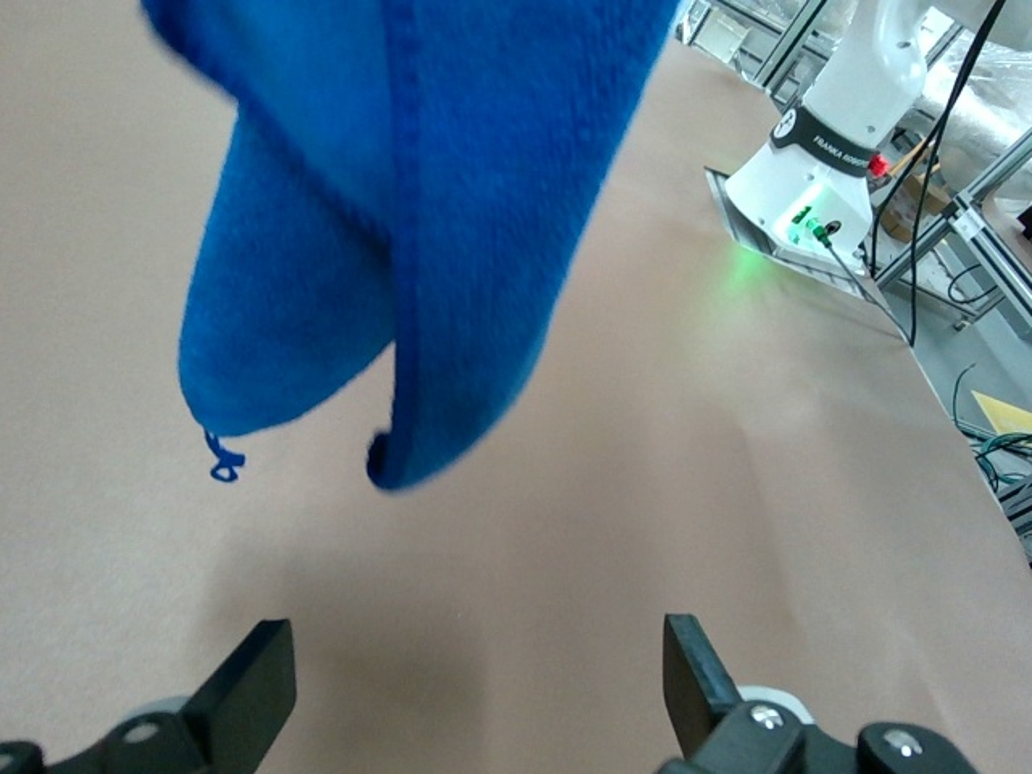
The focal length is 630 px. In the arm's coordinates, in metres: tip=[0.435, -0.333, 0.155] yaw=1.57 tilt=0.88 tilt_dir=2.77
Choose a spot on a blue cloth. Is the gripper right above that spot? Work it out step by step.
Blue cloth: at (424, 144)
Spot straight below the gripper: (359, 754)
Gap right in the image ≈ -0.047 m (measured in the arm's xy plane; from this camera angle, the point appears right of the landing spot)
Gap up in the image ≈ 0.051 m
Image right, in the arm's axes = (cos(yaw), sin(yaw)) = (cos(1.57), sin(1.57)) = (0.001, 1.000)
Image up, in the arm's axes = (-sin(yaw), cos(yaw)) = (-1.000, 0.001)
Move = gap right * image right + gap up * image up = -0.047 * (0.001, 1.000) + 0.051 * (-1.000, 0.001) = (-0.051, -0.047) m
New position = tip + move = (0.435, -0.333) + (-0.051, -0.047) = (0.384, -0.380) m
Distance to move = sqrt((-0.051)^2 + (-0.047)^2) = 0.069 m
Lined up (within 0.02 m)? 0.069 >= 0.02, so no
